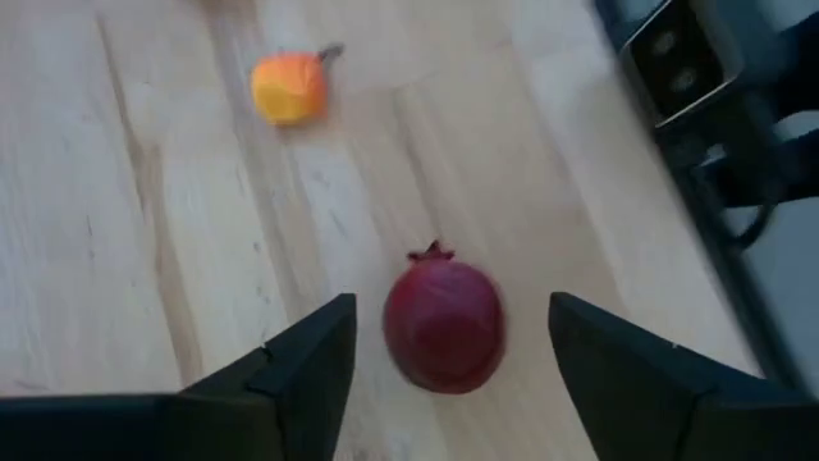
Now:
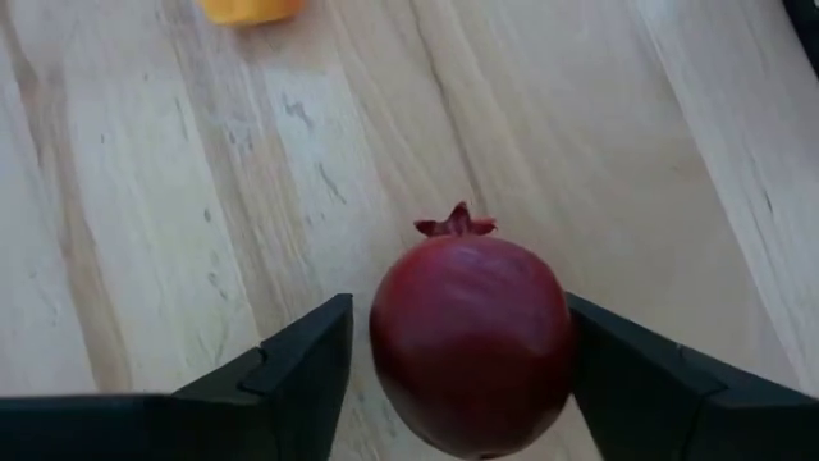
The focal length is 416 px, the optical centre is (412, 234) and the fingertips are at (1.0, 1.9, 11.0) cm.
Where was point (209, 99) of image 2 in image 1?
[259, 168]
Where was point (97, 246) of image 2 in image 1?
[180, 266]
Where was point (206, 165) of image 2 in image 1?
[256, 212]
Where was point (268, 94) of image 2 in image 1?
[298, 165]
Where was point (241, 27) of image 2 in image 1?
[282, 123]
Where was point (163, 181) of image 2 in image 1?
[226, 223]
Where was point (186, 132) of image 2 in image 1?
[243, 190]
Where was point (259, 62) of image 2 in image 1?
[293, 145]
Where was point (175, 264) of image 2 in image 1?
[233, 280]
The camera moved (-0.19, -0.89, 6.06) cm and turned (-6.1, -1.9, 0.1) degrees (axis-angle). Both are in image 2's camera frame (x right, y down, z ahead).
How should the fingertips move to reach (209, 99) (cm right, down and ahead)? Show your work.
Match in image 1: (259, 168)
Lens distortion: small
Corrected for the turn = (259, 168) rotated by (6.1, 1.9, -0.1) degrees = (271, 123)
Parallax in x = 271 - 209 = 62 px
Pixels from centre = 271 - 412 = -141 px
Depth = (focal length * move right - pixels from centre * move ahead) / parallax = (416 * (-0.19) - (-141) * 6.06) / 62 = (-79.04 - (-854.46)) / 62 = 775.42 / 62 = 12.5 cm
Right of the camera = (x - centre x) * depth / focal length = (209 - 412) * 12.5 / 416 = -6.1 cm
Down from the camera = (y - centre y) * depth / focal length = (99 - 234) * 12.5 / 416 = -4.1 cm
Offset = (right, down, depth) - fingertips = (-6.1, -4.1, 12.5) - (1.0, 1.9, 11.0) = (-7.1, -6.0, 1.5) cm
Between the fingers? no
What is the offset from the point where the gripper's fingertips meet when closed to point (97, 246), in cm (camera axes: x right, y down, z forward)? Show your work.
Match in image 1: (180, 266)
Lens distortion: small
Corrected for the turn = (180, 266) rotated by (6.1, 1.9, -0.1) degrees = (198, 222)
Parallax in x = 198 - 97 = 101 px
Pixels from centre = 198 - 412 = -214 px
Depth = (focal length * move right - pixels from centre * move ahead) / parallax = (416 * (-0.19) - (-214) * 6.06) / 101 = (-79.04 - (-1296.84)) / 101 = 1217.8 / 101 = 12.1 cm
Right of the camera = (x - centre x) * depth / focal length = (97 - 412) * 12.1 / 416 = -9.2 cm
Down from the camera = (y - centre y) * depth / focal length = (246 - 234) * 12.1 / 416 = 0.3 cm
Offset = (right, down, depth) - fingertips = (-9.2, 0.3, 12.1) - (1.0, 1.9, 11.0) = (-10.2, -1.6, 1.1) cm
Between the fingers? no
